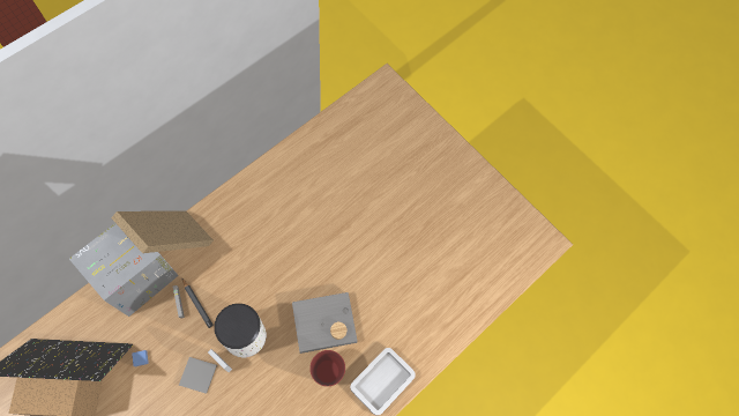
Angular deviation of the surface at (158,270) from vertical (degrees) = 0
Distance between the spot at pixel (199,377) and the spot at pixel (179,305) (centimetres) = 13
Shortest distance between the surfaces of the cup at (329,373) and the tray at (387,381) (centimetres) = 2
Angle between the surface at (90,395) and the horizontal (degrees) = 90
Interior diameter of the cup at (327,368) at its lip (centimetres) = 6
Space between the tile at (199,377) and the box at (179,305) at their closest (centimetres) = 7
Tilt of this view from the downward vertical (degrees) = 21
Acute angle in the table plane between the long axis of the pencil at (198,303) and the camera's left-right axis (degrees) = 55
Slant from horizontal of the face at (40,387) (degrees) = 0
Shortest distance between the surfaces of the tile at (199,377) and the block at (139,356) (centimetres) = 6
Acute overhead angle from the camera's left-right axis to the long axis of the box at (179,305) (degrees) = 73
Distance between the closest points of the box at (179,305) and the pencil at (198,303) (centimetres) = 1
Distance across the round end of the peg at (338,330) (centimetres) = 3
